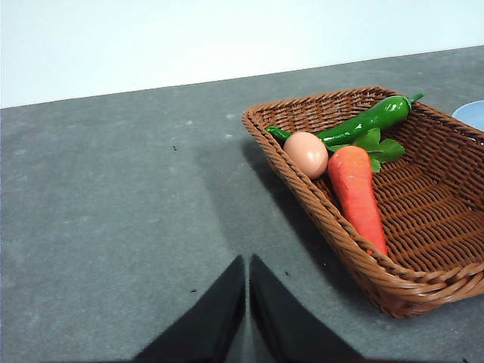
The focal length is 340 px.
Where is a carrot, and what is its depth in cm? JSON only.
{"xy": [358, 197], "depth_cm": 28.3}
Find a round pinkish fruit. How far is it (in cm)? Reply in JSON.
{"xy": [305, 153], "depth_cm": 34.4}
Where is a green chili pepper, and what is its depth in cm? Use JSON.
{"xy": [364, 122], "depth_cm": 39.1}
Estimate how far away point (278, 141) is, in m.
0.406
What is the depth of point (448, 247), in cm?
27.1
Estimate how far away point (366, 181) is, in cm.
30.0
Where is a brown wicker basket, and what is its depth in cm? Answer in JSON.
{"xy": [423, 265], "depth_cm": 25.7}
